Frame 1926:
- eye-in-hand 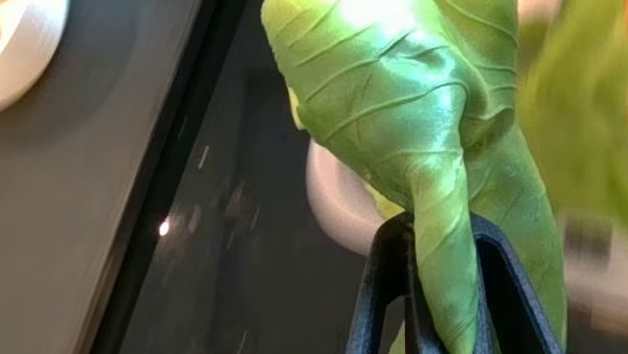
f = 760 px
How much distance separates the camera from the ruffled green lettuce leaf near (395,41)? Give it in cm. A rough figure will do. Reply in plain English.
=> The z-distance from the camera to the ruffled green lettuce leaf near (395,41) is 9 cm.
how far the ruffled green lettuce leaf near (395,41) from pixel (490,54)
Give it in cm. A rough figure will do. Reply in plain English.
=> The ruffled green lettuce leaf near (395,41) and pixel (490,54) are 3 cm apart.
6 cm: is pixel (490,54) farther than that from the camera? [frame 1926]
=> Yes
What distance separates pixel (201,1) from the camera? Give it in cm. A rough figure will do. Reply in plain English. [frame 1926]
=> Pixel (201,1) has a depth from the camera of 32 cm.
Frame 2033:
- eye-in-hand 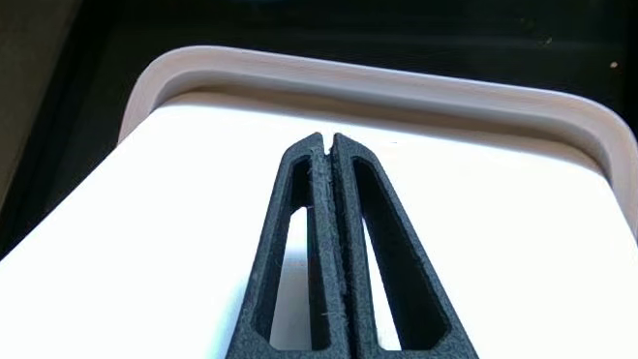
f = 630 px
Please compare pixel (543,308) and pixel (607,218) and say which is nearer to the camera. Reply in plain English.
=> Of pixel (607,218) and pixel (543,308), the one nearer the lens is pixel (543,308).
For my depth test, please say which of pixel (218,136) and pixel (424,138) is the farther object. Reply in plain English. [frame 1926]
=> Between pixel (218,136) and pixel (424,138), the more distant from the lens is pixel (218,136).
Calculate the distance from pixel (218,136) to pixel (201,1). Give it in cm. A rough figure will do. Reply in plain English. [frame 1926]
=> As the crow flies, pixel (218,136) to pixel (201,1) is 5 cm.
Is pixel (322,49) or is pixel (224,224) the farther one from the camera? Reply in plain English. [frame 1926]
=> Depth comparison of pixel (322,49) and pixel (224,224): the farther is pixel (224,224).
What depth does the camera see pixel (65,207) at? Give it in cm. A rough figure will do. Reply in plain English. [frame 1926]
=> Pixel (65,207) has a depth from the camera of 32 cm.
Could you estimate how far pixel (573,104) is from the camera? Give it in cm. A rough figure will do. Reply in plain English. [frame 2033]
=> Measured from the camera, pixel (573,104) is 17 cm away.
